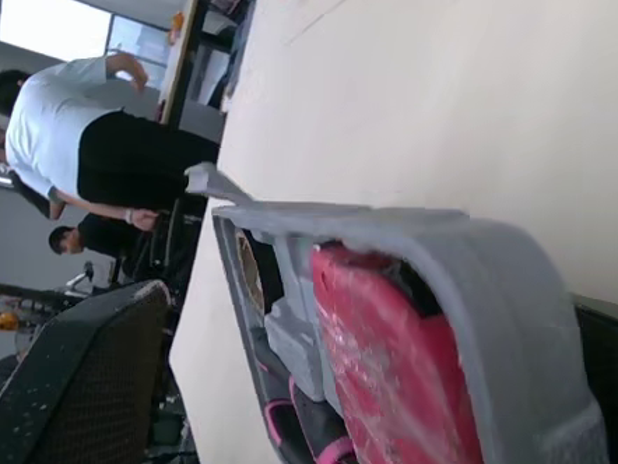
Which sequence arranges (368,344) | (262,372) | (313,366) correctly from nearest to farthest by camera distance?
(368,344) → (313,366) → (262,372)

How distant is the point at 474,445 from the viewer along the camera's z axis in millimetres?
61

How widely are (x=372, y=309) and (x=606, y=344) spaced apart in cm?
3.1

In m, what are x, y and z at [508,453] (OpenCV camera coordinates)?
(0.021, 0.024, 0.057)

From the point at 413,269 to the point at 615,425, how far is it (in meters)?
0.034

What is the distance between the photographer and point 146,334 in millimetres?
88

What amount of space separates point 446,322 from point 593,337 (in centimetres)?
2.5

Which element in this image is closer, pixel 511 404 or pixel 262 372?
pixel 511 404

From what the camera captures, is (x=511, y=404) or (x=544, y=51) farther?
(x=544, y=51)

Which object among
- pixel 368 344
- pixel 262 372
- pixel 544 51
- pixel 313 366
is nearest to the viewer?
pixel 368 344

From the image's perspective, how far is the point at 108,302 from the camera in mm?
82

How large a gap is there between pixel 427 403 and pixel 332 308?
0.105 ft

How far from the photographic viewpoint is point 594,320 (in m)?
0.073

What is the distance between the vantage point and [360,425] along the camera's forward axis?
0.095 m

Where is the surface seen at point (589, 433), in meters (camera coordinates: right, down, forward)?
(0.032, 0.023, 0.060)

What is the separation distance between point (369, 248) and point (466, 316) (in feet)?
0.079

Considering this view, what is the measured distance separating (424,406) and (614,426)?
0.027 metres

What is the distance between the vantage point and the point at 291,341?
0.487 ft

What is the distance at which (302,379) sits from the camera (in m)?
0.151

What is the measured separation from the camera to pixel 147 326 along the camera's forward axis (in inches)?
3.48

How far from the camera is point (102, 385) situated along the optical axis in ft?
0.226

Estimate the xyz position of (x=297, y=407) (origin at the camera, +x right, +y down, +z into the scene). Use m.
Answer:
(-0.004, 0.052, 0.161)
